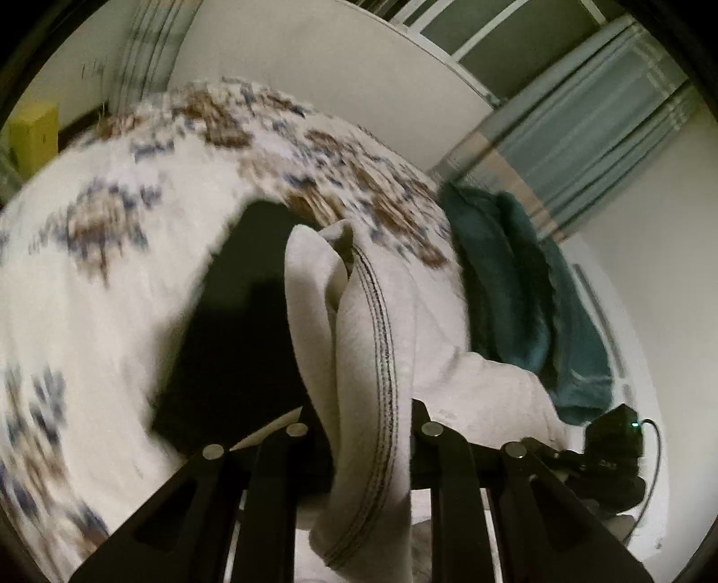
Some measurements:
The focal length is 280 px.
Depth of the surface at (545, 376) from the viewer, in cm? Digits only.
45.6

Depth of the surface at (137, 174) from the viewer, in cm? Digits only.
32.7

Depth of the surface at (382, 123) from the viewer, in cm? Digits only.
100.8

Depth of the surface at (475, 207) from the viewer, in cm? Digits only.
79.1

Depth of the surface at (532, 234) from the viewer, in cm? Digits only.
61.7

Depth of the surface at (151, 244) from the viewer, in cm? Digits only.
29.9

